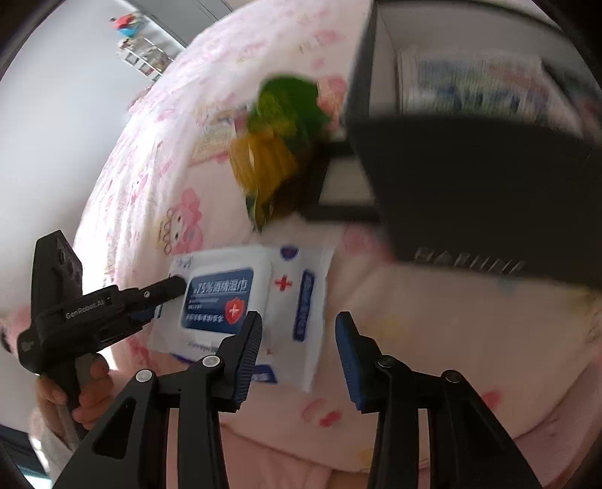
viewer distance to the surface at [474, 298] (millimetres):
94
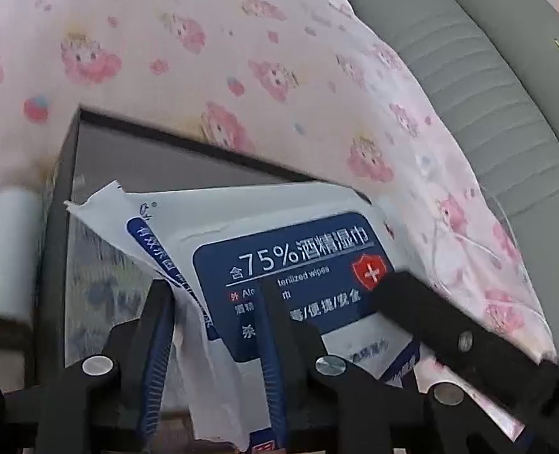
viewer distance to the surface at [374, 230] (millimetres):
162
